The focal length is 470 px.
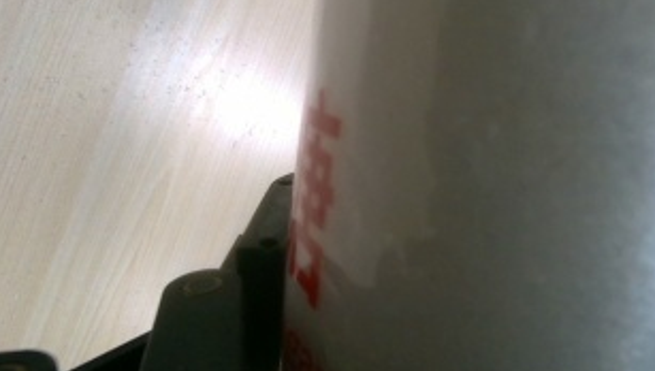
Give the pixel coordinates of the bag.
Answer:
(513,175)

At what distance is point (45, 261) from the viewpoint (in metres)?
0.222

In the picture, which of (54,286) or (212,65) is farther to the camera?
(212,65)

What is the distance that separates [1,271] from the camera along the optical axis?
0.661 ft

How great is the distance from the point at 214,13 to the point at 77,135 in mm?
107

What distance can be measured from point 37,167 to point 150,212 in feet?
0.303

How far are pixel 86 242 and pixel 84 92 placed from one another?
3.13 inches

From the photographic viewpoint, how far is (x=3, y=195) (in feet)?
0.616

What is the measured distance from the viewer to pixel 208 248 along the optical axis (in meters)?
0.383

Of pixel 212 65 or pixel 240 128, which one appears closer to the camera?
pixel 212 65

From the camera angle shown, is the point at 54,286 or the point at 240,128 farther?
the point at 240,128

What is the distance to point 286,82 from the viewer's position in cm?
40.7

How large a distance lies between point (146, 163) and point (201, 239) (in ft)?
0.378

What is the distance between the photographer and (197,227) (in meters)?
0.353

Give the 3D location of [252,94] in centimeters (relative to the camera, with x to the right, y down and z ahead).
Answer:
(-5.5, -6.9, 35.5)

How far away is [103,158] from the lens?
232 millimetres

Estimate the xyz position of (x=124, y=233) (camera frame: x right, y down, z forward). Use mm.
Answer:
(-113, 27, 270)

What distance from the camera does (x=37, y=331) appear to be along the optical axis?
0.235 m
